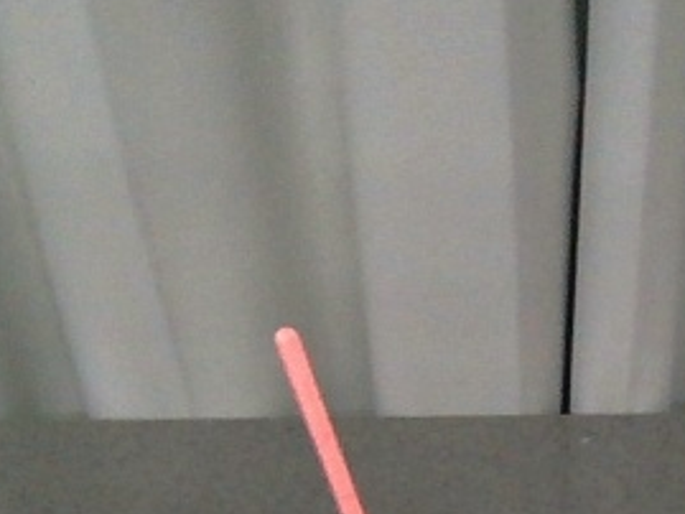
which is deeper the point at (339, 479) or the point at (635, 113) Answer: The point at (635, 113) is farther.
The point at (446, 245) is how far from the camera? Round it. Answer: Its depth is about 61cm.
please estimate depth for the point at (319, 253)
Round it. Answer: About 66cm from the camera.
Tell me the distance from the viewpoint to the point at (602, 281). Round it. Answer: The point at (602, 281) sits about 61cm away.
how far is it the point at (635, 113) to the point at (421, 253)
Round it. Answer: Estimated: 15cm.
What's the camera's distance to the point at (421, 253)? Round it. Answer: Somewhere near 61cm.
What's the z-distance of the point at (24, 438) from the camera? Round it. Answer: I'd say 67cm.
